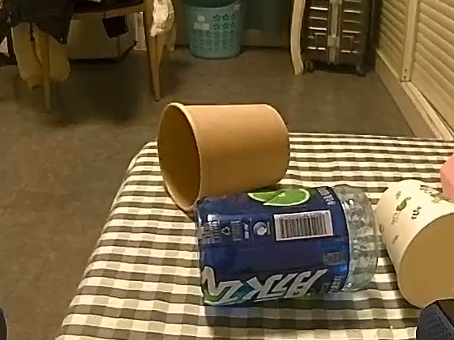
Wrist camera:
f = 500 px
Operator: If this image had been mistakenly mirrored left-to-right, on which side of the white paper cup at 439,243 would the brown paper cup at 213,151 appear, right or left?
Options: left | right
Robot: right
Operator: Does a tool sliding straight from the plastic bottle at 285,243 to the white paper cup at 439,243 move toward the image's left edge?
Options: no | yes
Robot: no
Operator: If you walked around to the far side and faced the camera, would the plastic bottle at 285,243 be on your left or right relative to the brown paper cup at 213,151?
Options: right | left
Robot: left
